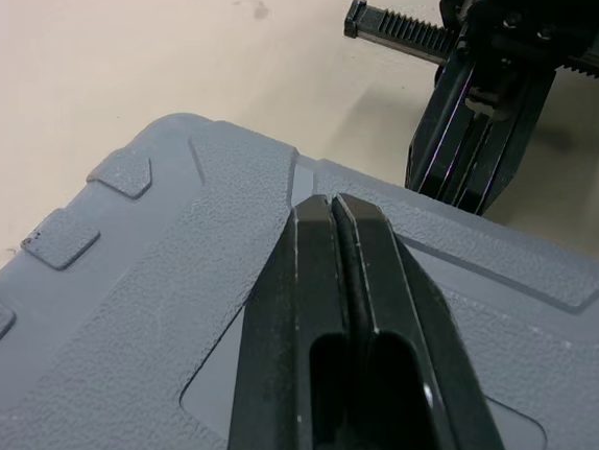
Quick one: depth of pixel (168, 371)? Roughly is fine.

The range from the camera to pixel (168, 371) is 79mm.

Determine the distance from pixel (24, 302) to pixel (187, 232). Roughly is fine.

A string stretched from pixel (24, 302) to pixel (187, 232) would measure 38mm.

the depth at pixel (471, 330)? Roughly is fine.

Along the camera's viewing axis, pixel (471, 330) is 85mm out.

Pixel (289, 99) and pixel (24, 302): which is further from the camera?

Of pixel (289, 99) and pixel (24, 302), the one sitting further away is pixel (289, 99).

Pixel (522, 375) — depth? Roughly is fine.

The camera depth at pixel (522, 375) is 79mm.

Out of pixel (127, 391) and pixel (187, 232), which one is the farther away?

Of pixel (127, 391) and pixel (187, 232), the one sitting further away is pixel (187, 232).

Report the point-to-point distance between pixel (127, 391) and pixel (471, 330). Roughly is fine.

In the real scene, pixel (127, 391) and pixel (471, 330) are separated by 69mm, point to point.

